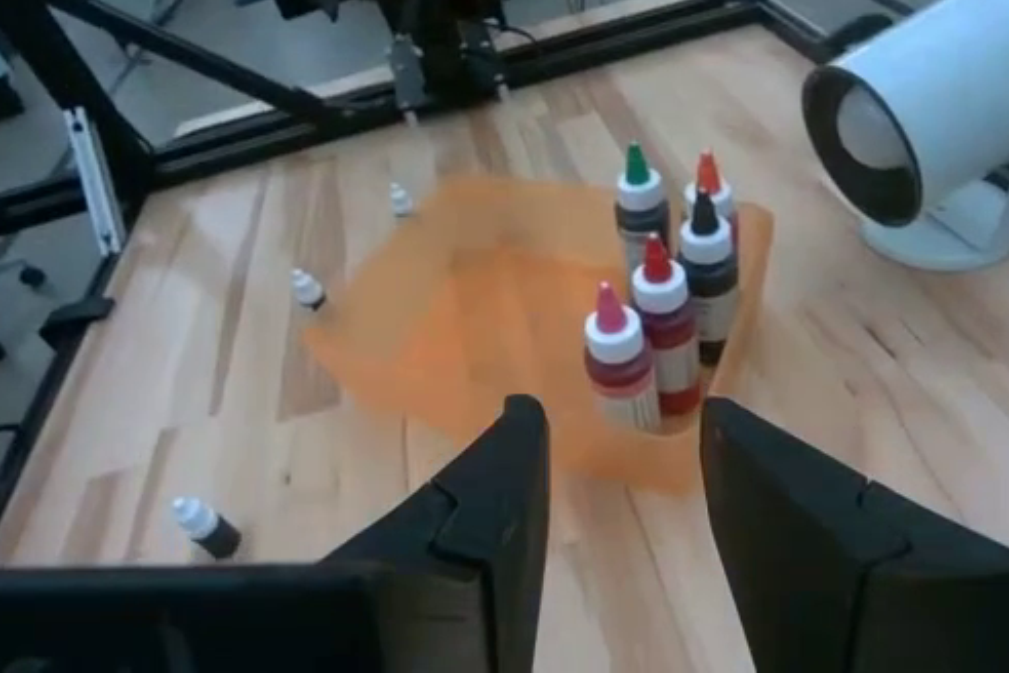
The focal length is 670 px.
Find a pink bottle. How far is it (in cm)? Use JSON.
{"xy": [616, 358], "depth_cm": 31.8}
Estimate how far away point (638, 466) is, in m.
0.344
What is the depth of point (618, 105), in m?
0.685
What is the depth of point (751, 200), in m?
0.530
